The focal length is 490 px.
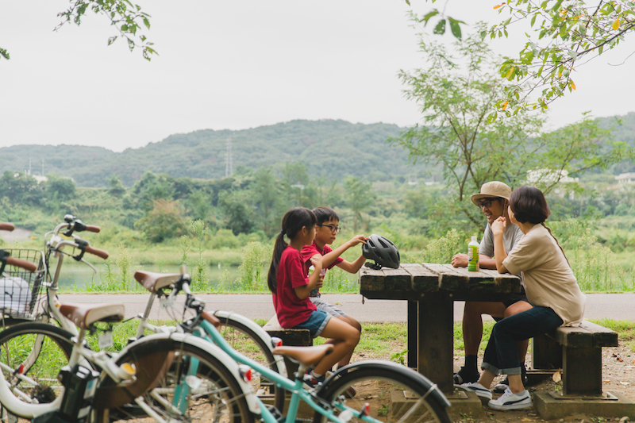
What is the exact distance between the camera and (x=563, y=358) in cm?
300

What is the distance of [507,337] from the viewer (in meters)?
2.99

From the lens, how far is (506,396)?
3029 mm

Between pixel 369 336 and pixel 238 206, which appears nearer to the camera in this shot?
pixel 369 336

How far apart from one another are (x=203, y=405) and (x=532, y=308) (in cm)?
202

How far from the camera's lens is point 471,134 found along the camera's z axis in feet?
41.1

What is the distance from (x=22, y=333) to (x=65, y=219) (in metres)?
0.63

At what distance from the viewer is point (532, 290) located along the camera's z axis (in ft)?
9.89

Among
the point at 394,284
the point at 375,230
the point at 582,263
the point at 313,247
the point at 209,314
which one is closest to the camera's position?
the point at 209,314

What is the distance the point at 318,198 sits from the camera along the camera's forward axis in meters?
44.1

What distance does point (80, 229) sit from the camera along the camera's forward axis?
260cm

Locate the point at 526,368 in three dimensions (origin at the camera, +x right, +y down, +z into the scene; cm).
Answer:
(174, 131, 405)

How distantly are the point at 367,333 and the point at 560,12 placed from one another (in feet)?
12.3

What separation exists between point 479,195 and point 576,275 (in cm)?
649

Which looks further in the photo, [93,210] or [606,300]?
[93,210]

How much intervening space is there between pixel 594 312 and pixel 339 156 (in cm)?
6173

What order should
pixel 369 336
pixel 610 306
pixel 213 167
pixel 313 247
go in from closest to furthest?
1. pixel 313 247
2. pixel 369 336
3. pixel 610 306
4. pixel 213 167

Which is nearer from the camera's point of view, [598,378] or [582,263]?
[598,378]

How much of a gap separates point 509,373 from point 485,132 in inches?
408

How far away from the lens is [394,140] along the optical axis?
12469mm

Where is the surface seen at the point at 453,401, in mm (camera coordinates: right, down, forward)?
(820, 1147, 2932)

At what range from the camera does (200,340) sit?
2.05 meters

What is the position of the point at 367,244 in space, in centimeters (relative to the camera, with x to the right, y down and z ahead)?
(34, 23, 335)
